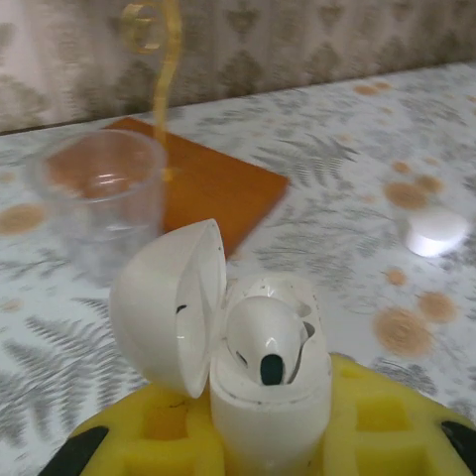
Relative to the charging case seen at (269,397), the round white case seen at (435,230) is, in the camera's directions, 143 mm to the right, 30 mm up and 272 mm forward.
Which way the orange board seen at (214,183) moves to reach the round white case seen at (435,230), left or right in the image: right.
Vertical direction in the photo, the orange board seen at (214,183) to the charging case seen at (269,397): down.
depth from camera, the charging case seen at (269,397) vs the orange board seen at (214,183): closer
